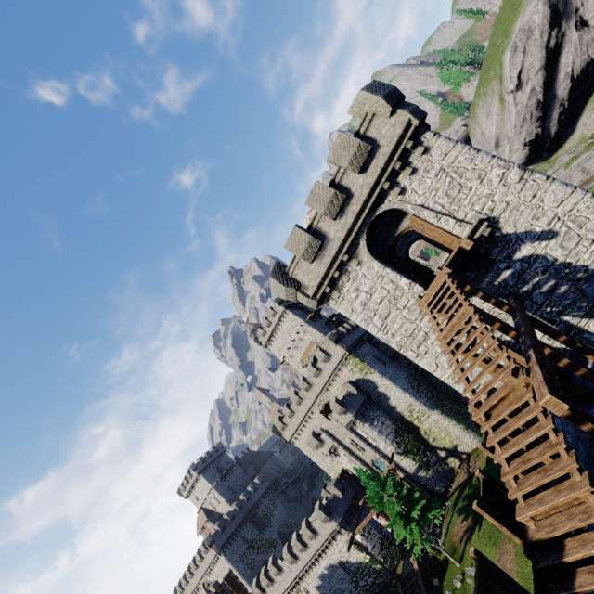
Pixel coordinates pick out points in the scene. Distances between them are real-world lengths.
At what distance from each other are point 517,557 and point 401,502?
8.55 metres

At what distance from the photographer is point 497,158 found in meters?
12.8

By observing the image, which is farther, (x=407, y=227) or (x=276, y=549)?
(x=276, y=549)

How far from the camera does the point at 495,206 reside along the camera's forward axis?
12969mm

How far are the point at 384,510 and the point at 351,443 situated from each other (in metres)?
12.8

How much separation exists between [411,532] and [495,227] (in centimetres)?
2777

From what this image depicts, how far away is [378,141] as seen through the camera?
14.3 meters

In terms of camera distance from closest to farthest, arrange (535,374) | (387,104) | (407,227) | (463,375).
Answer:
(535,374) < (463,375) < (387,104) < (407,227)

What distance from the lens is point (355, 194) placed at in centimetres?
1502

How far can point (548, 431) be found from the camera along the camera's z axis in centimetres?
614

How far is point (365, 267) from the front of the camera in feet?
51.4

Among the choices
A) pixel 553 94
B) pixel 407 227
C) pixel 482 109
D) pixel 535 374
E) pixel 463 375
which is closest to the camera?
pixel 535 374

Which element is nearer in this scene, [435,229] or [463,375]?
[463,375]

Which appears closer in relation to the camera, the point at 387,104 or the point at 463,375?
the point at 463,375

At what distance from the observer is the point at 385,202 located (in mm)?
14914

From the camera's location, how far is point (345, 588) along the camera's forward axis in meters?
40.4

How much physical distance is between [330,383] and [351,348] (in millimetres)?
6792

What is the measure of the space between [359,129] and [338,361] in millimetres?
35512

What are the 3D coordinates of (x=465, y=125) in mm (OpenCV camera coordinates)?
(40306, -40972, 71062)

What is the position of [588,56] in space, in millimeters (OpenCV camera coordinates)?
(49110, -40522, 49969)

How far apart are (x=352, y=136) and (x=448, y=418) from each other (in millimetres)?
38070

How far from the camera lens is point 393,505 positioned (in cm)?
2727

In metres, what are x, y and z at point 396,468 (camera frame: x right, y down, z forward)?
(13.20, 22.65, 39.28)
